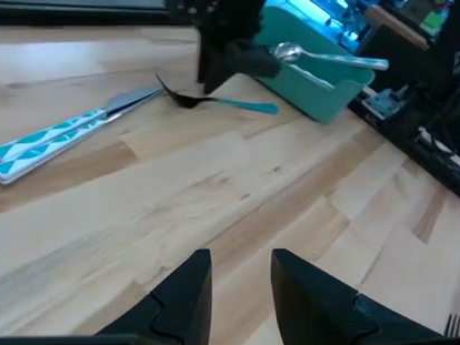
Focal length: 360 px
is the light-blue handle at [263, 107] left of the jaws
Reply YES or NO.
NO.

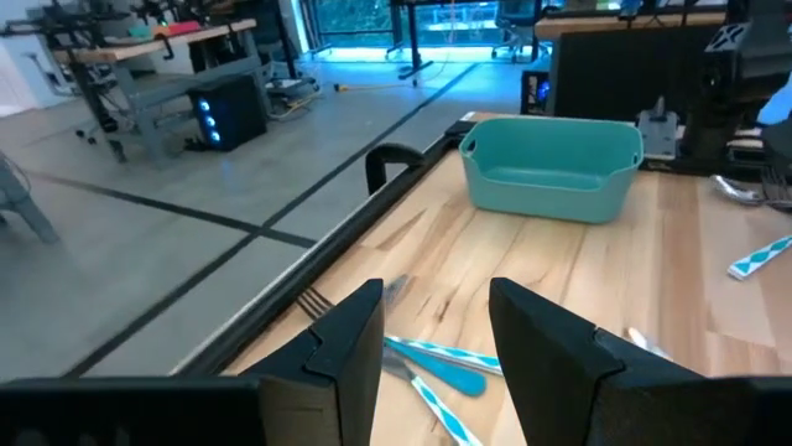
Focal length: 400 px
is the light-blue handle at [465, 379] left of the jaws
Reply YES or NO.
NO.

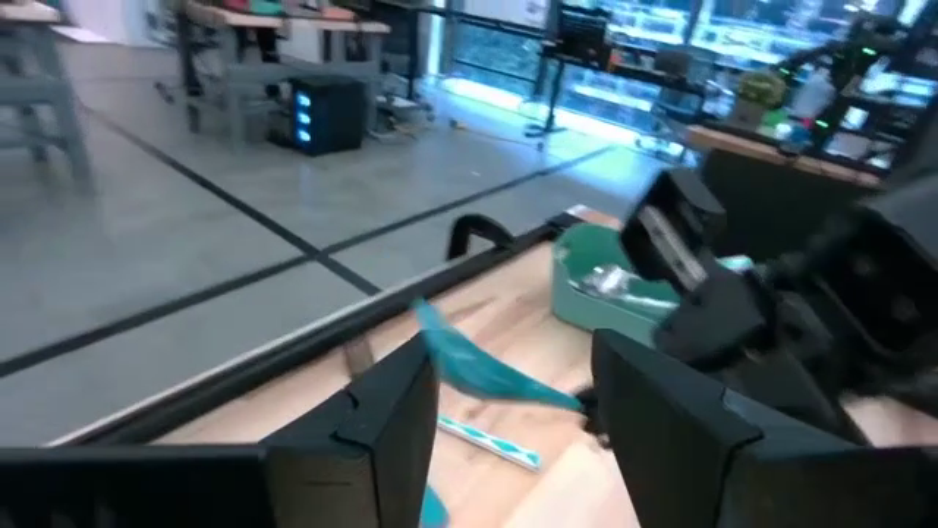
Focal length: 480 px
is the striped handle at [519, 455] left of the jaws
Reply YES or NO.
NO.

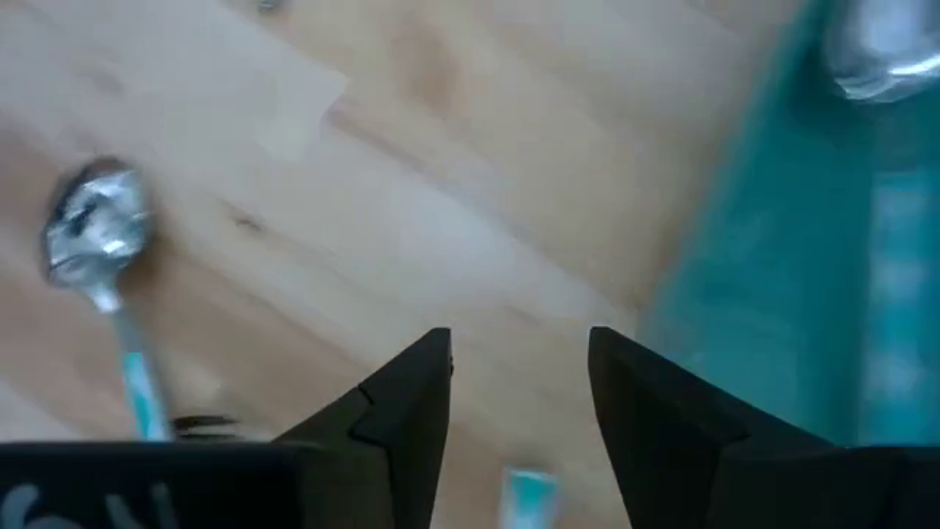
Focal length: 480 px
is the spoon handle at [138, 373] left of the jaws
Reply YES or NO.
YES.

